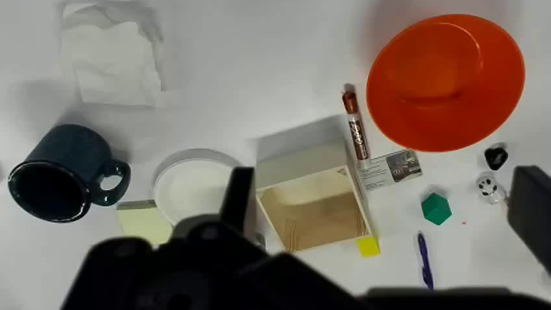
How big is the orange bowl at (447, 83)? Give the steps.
True size ≈ 17.5 cm
Opposite edges: (366, 83), (523, 83)
Apparent size = 523 − 366 = 157 px
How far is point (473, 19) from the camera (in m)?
0.527
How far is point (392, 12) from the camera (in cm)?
55.4
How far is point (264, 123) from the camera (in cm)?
64.6
